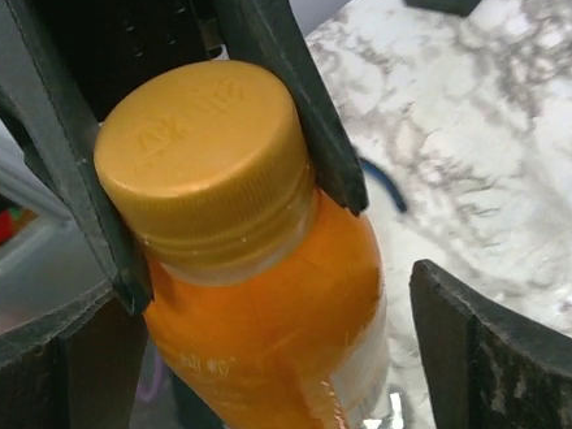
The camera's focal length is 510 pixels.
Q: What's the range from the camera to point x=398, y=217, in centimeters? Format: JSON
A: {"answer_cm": 46.8}
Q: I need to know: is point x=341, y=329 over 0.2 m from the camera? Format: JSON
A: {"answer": false}
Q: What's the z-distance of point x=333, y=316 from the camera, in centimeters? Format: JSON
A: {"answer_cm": 11.0}
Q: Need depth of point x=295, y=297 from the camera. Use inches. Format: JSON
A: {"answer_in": 4.1}
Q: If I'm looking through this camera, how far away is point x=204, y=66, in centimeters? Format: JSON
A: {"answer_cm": 10.5}
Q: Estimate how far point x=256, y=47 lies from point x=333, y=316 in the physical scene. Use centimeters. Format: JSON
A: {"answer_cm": 6.0}
